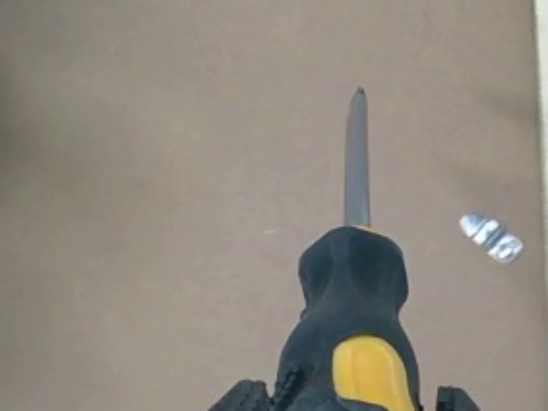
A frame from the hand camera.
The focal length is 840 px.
**Question:** How far is pixel (140, 206) located from pixel (115, 332) (cm)?
**Answer:** 5cm

**Question:** which one is more distant pixel (198, 70) or pixel (341, 284)
**Answer:** pixel (198, 70)

**Question:** distance camera pixel (115, 332)
Measure in cm.
**Answer:** 35cm

